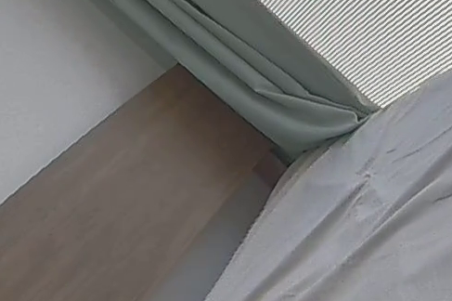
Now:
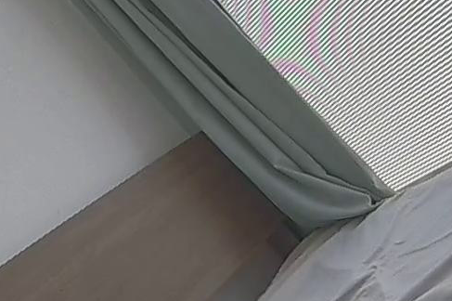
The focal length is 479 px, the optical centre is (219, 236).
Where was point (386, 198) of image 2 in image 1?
[372, 113]
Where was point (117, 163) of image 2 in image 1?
[94, 104]
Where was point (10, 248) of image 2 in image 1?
out of view
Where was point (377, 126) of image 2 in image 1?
[357, 41]
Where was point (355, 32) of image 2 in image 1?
out of view
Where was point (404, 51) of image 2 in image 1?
out of view
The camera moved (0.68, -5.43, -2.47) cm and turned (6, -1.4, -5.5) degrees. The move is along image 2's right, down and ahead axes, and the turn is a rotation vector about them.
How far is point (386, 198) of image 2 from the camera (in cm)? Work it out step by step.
Same point in image 1: (372, 113)
Lens distortion: too large to triangulate
Depth by eye: about 130.6 cm
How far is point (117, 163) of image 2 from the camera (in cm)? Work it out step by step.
Same point in image 1: (94, 104)
Lens distortion: too large to triangulate
Depth by eye: about 138.1 cm
